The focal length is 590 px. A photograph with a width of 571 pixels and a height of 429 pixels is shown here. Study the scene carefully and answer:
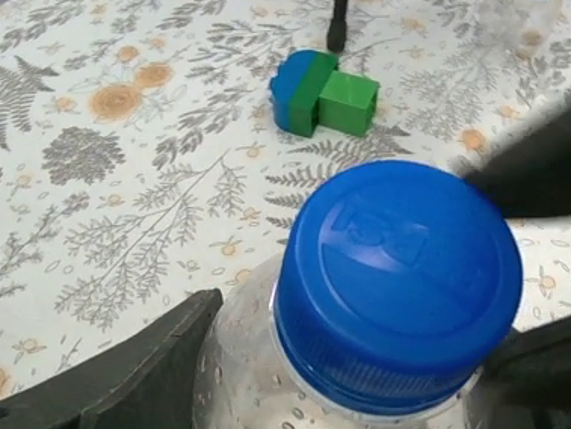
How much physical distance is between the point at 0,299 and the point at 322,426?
0.366 meters

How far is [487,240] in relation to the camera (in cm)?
7.2

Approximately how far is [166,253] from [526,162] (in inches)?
14.35

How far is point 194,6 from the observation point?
1.871ft

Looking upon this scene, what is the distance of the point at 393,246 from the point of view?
69 mm

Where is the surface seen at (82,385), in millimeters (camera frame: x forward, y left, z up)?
(90, 30, -26)

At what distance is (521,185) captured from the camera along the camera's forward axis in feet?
0.240

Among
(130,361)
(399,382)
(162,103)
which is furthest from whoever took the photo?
(162,103)

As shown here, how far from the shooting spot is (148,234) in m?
0.425

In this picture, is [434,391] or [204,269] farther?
[204,269]

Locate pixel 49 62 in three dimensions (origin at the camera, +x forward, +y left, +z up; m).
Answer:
(0.533, 0.201, 0.130)

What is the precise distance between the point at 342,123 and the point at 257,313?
37.4 cm

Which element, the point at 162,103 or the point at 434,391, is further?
the point at 162,103

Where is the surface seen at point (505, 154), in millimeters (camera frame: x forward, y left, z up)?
(73, -28, 8)

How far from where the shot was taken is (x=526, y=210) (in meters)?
0.078

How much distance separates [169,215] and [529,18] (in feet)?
1.091

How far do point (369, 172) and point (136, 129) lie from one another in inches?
17.05

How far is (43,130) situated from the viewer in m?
0.488

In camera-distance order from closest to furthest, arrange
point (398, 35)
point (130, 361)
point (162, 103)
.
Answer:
1. point (130, 361)
2. point (162, 103)
3. point (398, 35)

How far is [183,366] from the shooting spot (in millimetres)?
116

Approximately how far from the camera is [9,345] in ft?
1.258

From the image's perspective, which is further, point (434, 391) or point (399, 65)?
point (399, 65)
